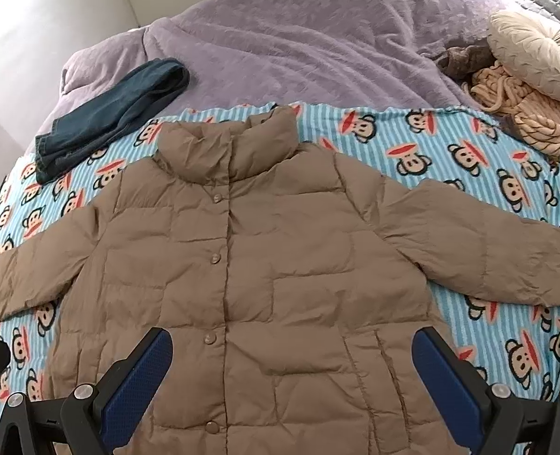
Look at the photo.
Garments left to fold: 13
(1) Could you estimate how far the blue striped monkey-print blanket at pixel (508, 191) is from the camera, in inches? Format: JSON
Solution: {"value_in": 15.4}
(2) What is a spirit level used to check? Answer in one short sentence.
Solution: A spirit level checks whether a surface is perfectly horizontal or vertical.
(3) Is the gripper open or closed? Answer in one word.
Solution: Open
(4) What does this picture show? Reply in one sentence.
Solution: A brown jacket lies spread out on patterned blue fabric, with a dark folded cloth and a greyish-purple cover behind it and two gripper fingers at the sides.
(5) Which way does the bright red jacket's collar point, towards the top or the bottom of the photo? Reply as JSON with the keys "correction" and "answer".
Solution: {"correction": "The jacket is brown, not bright red.", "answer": "top"}
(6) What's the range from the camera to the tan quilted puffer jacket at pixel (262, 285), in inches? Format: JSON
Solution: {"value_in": 13.3}
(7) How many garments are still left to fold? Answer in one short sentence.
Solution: There are 13 garments left to fold.
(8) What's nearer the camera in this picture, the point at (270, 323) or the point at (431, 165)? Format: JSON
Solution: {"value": "point at (270, 323)"}
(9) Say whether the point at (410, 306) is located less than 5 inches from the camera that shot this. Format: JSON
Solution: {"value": false}
